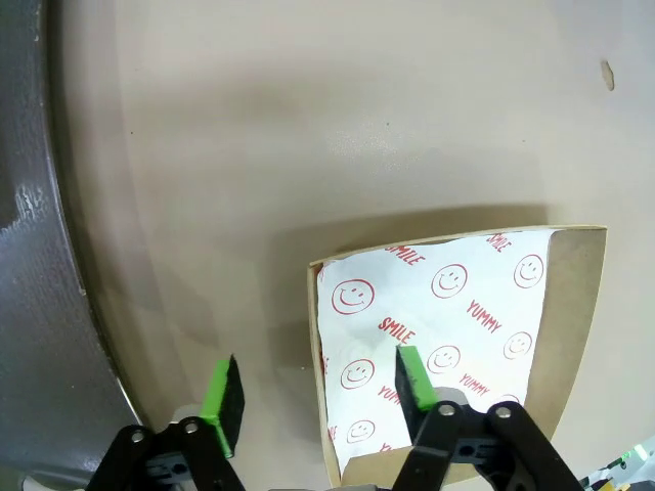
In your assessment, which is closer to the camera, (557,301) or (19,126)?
(19,126)

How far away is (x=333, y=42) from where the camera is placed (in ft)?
0.430

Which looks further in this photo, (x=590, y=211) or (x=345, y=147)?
(x=590, y=211)

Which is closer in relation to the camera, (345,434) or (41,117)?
(41,117)

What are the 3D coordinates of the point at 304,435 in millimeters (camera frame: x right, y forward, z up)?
(-9, 190, -102)

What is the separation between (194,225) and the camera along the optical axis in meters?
0.150

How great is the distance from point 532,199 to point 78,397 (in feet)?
0.851

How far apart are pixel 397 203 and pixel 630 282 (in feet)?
0.596

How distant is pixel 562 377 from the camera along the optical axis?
17.1cm

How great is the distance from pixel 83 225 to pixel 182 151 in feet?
0.193

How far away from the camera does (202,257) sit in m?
0.154

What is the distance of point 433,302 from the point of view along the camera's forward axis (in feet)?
0.549

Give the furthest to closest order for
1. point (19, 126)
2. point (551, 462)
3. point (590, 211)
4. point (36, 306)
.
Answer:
point (590, 211)
point (36, 306)
point (19, 126)
point (551, 462)

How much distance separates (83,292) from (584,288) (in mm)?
240

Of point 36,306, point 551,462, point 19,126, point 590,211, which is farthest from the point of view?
point 590,211

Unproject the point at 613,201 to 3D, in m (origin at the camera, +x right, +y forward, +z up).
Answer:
(0.168, 0.165, 0.030)

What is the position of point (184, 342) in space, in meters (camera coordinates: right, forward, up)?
(-0.065, 0.167, -0.043)

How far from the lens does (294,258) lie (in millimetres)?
158

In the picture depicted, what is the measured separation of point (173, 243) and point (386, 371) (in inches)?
4.65

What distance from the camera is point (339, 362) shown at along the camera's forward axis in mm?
171

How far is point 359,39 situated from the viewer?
0.431 ft

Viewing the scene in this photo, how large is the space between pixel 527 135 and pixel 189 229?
15.9 cm

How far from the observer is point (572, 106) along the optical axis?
5.78 inches
